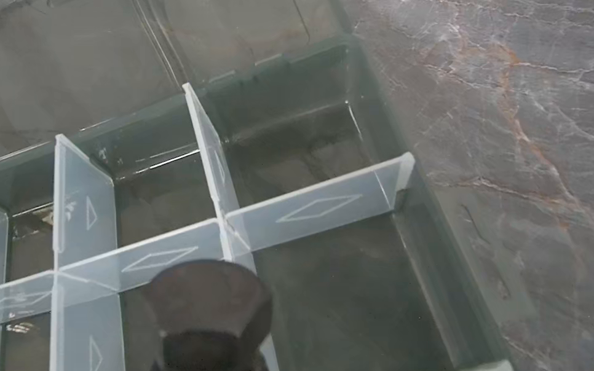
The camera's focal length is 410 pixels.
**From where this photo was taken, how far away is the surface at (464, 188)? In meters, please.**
0.21

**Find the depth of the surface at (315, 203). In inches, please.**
7

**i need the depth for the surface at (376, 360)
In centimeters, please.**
19

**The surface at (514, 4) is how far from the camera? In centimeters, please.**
25

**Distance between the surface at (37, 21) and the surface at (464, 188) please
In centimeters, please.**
32

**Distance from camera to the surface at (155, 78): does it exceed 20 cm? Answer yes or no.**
Yes

